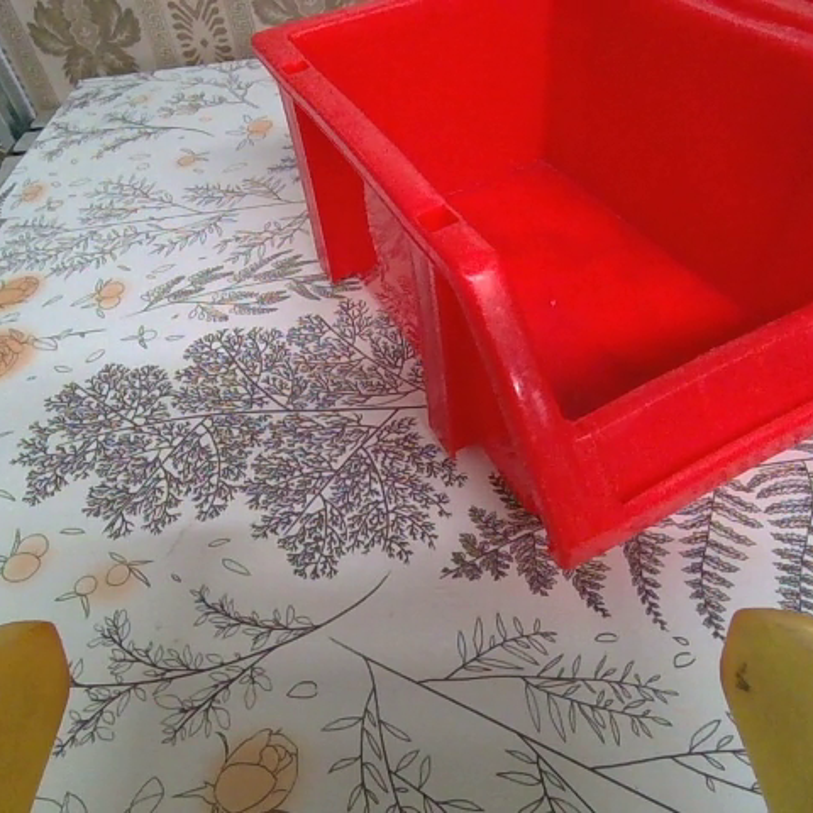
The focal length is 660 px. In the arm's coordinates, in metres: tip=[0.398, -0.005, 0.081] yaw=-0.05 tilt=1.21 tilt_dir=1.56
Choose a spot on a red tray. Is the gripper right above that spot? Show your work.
Red tray: at (629, 215)
Where the gripper would land: (428, 772)
Gap right in the image ≈ 0.086 m
Gap up in the image ≈ 0.180 m
Image right, in the arm's axes = (cos(yaw), sin(yaw)) = (cos(-0.05), sin(-0.05)) = (0.999, -0.050)
Image up, in the arm's axes = (-sin(yaw), cos(yaw)) = (0.050, 0.999)
Move = gap right × image right + gap up × image up = 0.086 × (0.999, -0.050) + 0.180 × (0.050, 0.999) = (0.095, 0.176) m
Target = tip + move = (0.398, -0.005) + (0.095, 0.176) = (0.493, 0.171) m
Length of the move = √(0.095² + 0.176²) = 0.200 m
Lined up (within 0.02 m)? 0.200 ≥ 0.02, so no
